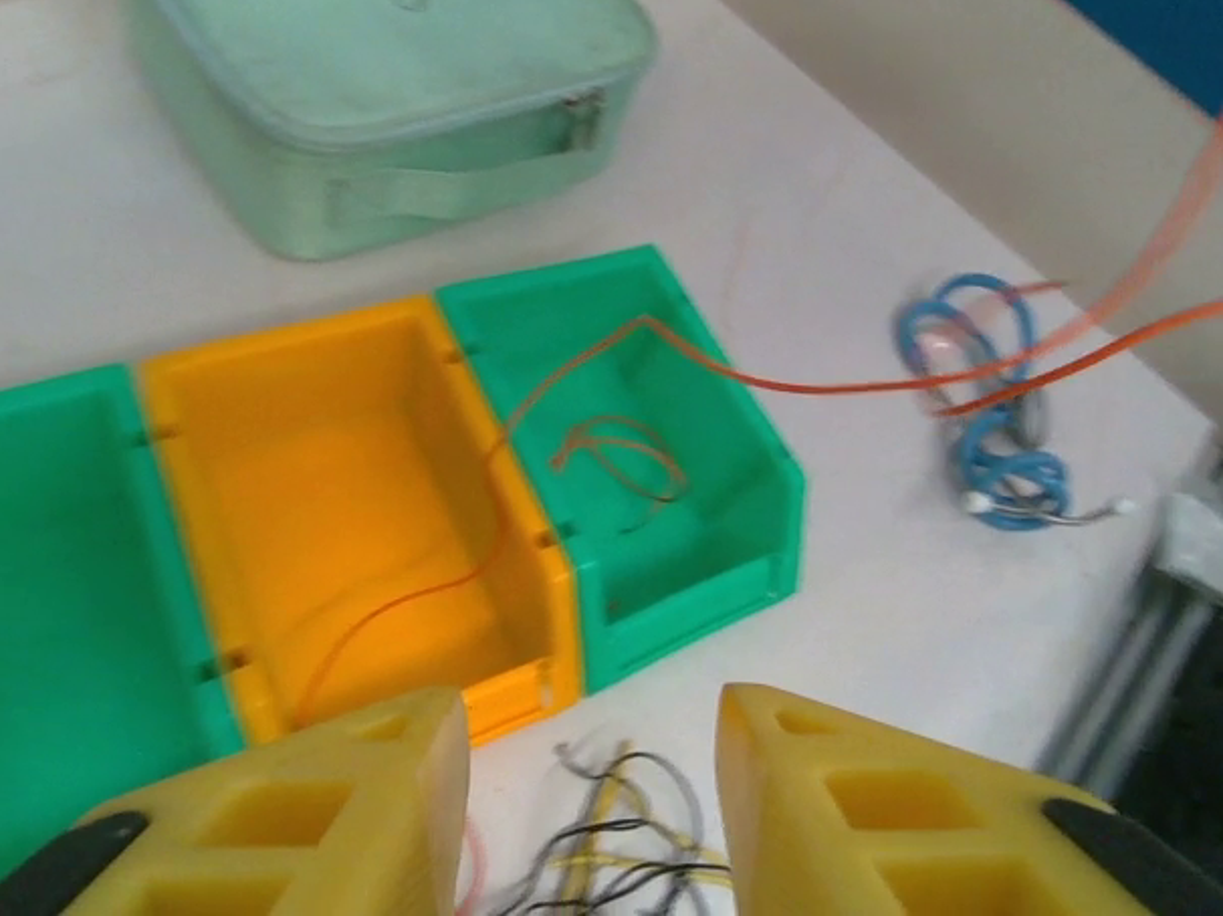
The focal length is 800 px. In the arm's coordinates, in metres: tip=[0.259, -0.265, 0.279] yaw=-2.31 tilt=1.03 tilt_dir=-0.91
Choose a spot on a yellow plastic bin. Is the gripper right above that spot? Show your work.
Yellow plastic bin: at (323, 442)
Where the gripper would land: (406, 865)
Gap right in the picture ~ -0.060 m
Gap up in the picture ~ 0.177 m
Picture right, in the arm's axes = (cos(yaw), sin(yaw)) = (cos(-2.31), sin(-2.31)) = (-0.674, -0.739)
Picture up, in the arm's axes = (-sin(yaw), cos(yaw)) = (0.739, -0.674)
Move = gap right * picture right + gap up * picture up = -0.060 * (-0.674, -0.739) + 0.177 * (0.739, -0.674) = (0.171, -0.075) m
Goal = tip + move = (0.259, -0.265) + (0.171, -0.075) = (0.430, -0.340) m
Length of the move = sqrt(0.171**2 + (-0.075)**2) = 0.187 m
Lined up (within 0.02 m)? 0.187 >= 0.02, so no
